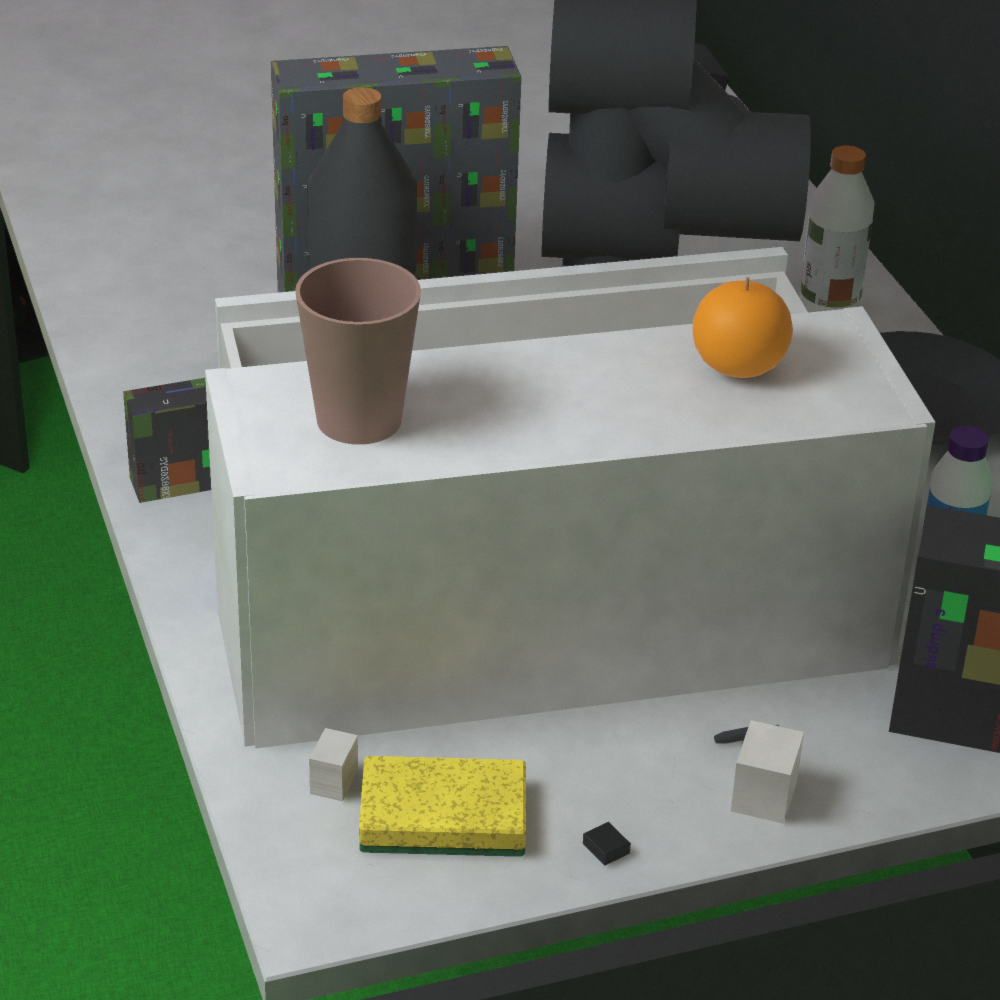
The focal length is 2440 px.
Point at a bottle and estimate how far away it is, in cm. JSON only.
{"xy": [838, 235], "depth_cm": 220.3}
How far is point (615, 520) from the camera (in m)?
1.717
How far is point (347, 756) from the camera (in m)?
1.719
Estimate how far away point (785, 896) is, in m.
2.711
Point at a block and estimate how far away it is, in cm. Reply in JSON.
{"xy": [606, 843], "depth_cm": 168.8}
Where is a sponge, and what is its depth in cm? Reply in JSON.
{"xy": [443, 806], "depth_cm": 169.3}
